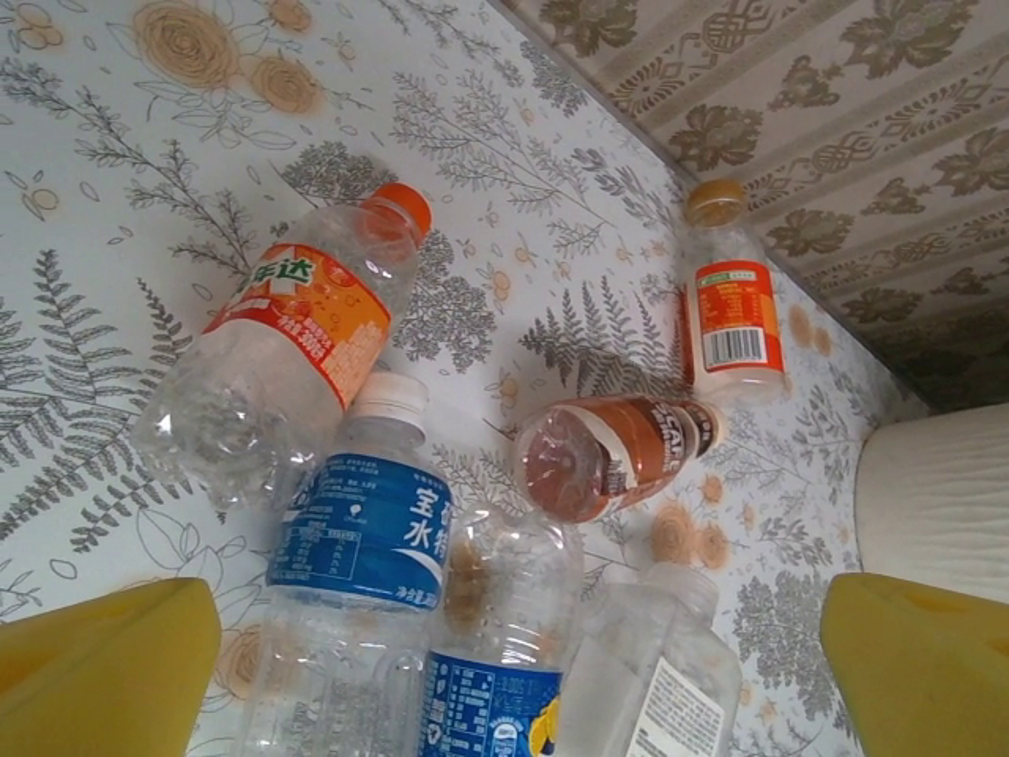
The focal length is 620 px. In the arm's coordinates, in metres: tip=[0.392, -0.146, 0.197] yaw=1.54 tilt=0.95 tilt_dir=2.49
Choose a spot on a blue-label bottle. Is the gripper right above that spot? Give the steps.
Blue-label bottle: pixel (355, 535)
Spot straight below the gripper: (217, 576)
Error right in the picture ≈ 0.027 m
Error up in the picture ≈ 0.013 m
Picture right, in the arm's axes = (cos(yaw), sin(yaw)) = (cos(1.54), sin(1.54)) = (0.031, 1.000)
Picture up, in the arm's axes = (-sin(yaw), cos(yaw)) = (-1.000, 0.031)
Move = error right × picture right + error up × picture up = 0.027 × (0.031, 1.000) + 0.013 × (-1.000, 0.031) = (-0.012, 0.027) m
New position = tip + move = (0.392, -0.146) + (-0.012, 0.027) = (0.380, -0.119) m
Distance to move = √((-0.012)² + 0.027²) = 0.030 m
Lined up (within 0.02 m)? 0.030 ≥ 0.02, so no
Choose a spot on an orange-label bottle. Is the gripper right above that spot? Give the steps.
Orange-label bottle: pixel (300, 354)
Spot straight below the gripper: (217, 576)
Error right in the picture ≈ 0.004 m
Error up in the picture ≈ 0.072 m
Picture right, in the arm's axes = (cos(yaw), sin(yaw)) = (cos(1.54), sin(1.54)) = (0.031, 1.000)
Picture up, in the arm's axes = (-sin(yaw), cos(yaw)) = (-1.000, 0.031)
Move = error right × picture right + error up × picture up = 0.004 × (0.031, 1.000) + 0.072 × (-1.000, 0.031) = (-0.072, 0.006) m
New position = tip + move = (0.392, -0.146) + (-0.072, 0.006) = (0.320, -0.140) m
Distance to move = √((-0.072)² + 0.006²) = 0.072 m
Lined up (within 0.02 m)? 0.072 ≥ 0.02, so no
